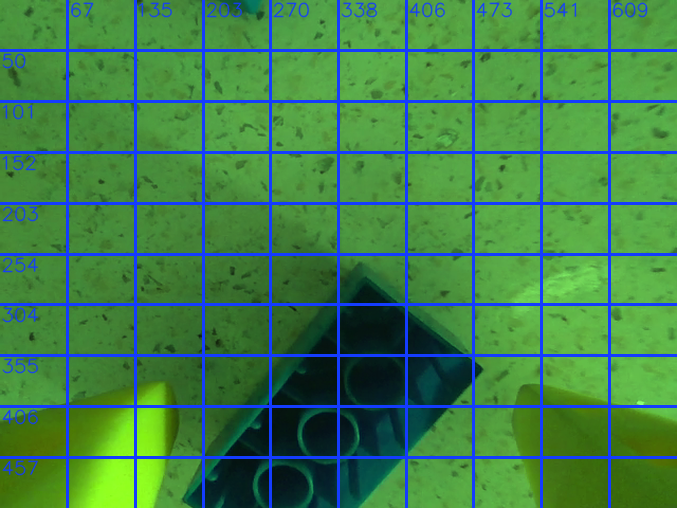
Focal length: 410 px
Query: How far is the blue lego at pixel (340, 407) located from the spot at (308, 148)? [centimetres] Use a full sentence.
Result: The straight-line distance between the blue lego at pixel (340, 407) and the spot at (308, 148) is 6.0 centimeters.
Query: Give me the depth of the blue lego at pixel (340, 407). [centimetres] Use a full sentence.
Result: The z-distance from the camera to the blue lego at pixel (340, 407) is 8.8 centimeters.
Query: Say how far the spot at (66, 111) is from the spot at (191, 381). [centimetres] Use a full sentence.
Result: The segment joining the spot at (66, 111) and the spot at (191, 381) has a length of 7.4 centimeters.
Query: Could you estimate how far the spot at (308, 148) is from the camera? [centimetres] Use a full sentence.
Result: The photo places the spot at (308, 148) at a depth of 10.0 centimeters.
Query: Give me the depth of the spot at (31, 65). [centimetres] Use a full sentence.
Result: Along the camera's viewing axis, the spot at (31, 65) is 9.7 centimeters out.
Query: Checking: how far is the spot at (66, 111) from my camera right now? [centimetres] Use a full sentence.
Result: The spot at (66, 111) appears at a camera distance of 9.9 centimeters.
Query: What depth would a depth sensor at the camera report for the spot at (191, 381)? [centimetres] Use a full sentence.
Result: From the lens, the spot at (191, 381) is about 11.0 centimeters away.
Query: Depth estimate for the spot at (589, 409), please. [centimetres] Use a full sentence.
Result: The estimated depth of the spot at (589, 409) from the camera is 7.6 centimeters.
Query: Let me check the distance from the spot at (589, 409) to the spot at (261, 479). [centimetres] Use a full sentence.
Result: The real-world distance between the spot at (589, 409) and the spot at (261, 479) is approximately 7.0 centimeters.
